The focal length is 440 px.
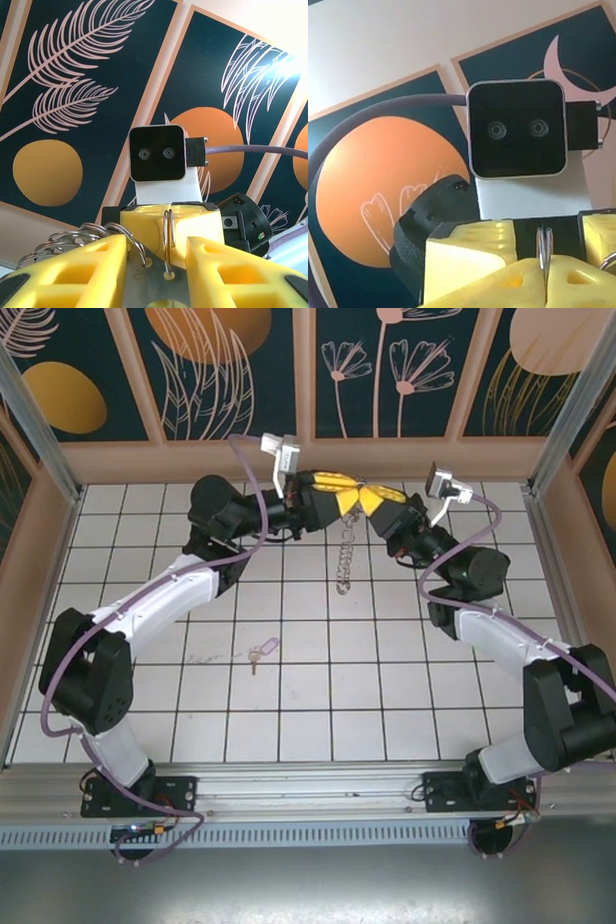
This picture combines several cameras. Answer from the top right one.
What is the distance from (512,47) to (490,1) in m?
0.102

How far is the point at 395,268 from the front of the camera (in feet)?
0.965

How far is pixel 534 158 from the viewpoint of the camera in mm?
190

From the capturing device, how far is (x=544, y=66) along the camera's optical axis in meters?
0.809

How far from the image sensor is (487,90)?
0.190 m

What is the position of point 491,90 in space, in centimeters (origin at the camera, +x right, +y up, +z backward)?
(1.3, 2.8, -19.0)

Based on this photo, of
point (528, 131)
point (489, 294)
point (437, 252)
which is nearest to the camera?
point (489, 294)

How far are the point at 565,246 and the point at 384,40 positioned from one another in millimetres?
728

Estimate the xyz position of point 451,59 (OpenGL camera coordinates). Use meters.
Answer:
(-0.020, 0.178, -0.820)

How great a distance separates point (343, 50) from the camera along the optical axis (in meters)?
0.831

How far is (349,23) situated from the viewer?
835 millimetres

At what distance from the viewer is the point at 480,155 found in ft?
0.630

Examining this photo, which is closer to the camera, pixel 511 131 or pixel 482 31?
pixel 511 131

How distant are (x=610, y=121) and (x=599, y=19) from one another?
20.7cm

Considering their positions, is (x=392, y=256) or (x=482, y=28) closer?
(x=392, y=256)

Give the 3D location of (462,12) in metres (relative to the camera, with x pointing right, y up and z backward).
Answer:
(0.002, 0.270, -0.827)

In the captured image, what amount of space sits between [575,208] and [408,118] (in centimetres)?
64.4

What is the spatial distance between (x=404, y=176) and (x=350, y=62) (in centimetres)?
23.1

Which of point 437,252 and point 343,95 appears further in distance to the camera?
point 343,95

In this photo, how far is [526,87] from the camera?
0.189 m

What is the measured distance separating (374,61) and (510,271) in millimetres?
785

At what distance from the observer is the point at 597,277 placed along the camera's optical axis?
0.257ft

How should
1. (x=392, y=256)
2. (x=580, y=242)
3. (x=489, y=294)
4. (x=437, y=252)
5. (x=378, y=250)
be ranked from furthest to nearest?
(x=378, y=250) > (x=392, y=256) > (x=580, y=242) > (x=437, y=252) > (x=489, y=294)
